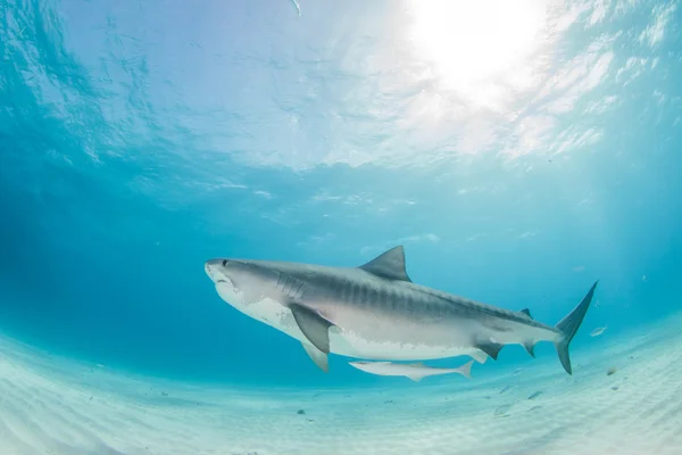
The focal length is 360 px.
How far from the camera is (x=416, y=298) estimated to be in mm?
3248

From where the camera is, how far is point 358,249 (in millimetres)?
39906

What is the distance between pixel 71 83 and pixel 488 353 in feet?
71.4

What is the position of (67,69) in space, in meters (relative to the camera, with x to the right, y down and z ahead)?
(-12.68, -7.30, 16.50)

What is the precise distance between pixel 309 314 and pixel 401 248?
4.21ft

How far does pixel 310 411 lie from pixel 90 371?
1335cm

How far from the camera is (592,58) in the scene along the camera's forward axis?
16.6m

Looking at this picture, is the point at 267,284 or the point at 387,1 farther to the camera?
the point at 387,1

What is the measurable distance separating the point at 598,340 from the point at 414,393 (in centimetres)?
4126

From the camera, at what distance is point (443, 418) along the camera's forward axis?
30.5ft

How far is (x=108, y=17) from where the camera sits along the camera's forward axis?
546 inches

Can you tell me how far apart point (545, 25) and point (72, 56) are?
2024 centimetres

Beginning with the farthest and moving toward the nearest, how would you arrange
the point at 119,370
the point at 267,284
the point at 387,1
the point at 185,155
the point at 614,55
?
the point at 119,370 → the point at 185,155 → the point at 614,55 → the point at 387,1 → the point at 267,284

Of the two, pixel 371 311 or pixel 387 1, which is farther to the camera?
pixel 387 1

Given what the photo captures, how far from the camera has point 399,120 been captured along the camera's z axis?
18906 mm

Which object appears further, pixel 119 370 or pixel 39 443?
pixel 119 370

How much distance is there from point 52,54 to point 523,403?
2250 centimetres

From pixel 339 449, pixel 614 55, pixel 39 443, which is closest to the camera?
pixel 39 443

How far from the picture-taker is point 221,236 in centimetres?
3541

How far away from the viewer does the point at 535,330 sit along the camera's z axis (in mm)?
3783

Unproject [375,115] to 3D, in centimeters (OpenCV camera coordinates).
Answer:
(180, -582, 1848)

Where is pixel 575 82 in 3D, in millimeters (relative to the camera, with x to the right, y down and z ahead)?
(11878, -7334, 18000)

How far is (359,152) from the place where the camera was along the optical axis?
2180 cm
